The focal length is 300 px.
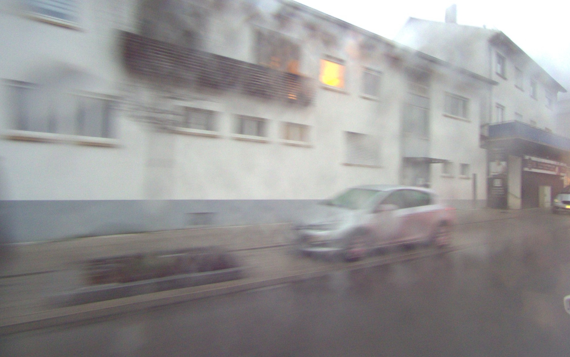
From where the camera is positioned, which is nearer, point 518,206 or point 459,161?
point 459,161

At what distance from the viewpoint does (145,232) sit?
8075 millimetres

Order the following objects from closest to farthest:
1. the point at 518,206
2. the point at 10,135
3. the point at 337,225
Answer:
the point at 337,225 → the point at 10,135 → the point at 518,206

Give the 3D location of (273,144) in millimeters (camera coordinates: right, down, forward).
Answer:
(-415, -1142, 10380)

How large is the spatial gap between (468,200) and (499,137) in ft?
13.0

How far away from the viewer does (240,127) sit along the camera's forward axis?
1203cm

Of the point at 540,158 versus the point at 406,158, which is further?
the point at 540,158

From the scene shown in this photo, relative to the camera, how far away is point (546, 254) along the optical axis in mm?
6385

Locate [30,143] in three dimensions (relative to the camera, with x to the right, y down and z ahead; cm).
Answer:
(-600, -81, 711)

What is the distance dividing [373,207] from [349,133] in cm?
650

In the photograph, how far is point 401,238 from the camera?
6625 millimetres

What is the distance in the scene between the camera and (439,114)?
50.3ft

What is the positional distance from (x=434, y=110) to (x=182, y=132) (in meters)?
12.6

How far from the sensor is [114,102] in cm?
803

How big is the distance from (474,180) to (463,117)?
3573 millimetres

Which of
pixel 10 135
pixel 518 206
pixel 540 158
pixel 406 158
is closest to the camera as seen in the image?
pixel 10 135

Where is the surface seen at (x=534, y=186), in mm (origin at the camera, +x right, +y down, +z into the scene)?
(16344, 500, 19272)

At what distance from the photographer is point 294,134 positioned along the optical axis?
11031 millimetres

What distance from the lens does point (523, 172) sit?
18290mm

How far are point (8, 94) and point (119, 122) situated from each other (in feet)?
7.51

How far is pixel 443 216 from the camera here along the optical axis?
722 centimetres

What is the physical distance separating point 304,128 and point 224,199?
403cm

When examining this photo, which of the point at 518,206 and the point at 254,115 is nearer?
the point at 254,115
